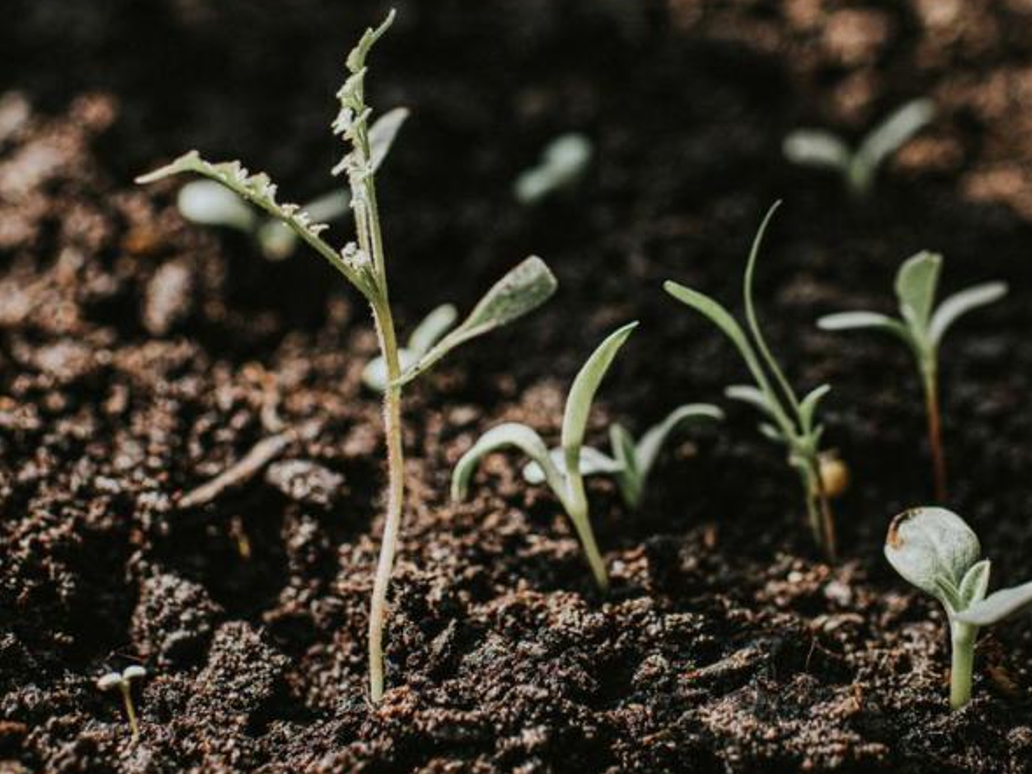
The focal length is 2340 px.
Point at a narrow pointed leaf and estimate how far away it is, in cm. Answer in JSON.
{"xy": [493, 310], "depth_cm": 26.2}
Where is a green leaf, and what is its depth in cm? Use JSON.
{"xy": [272, 209], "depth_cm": 24.3}
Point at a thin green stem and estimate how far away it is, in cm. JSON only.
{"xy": [936, 433], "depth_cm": 29.8}
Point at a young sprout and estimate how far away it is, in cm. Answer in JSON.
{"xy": [379, 291], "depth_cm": 25.5}
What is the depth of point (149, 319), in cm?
32.2
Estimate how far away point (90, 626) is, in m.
0.279
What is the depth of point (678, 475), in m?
0.299
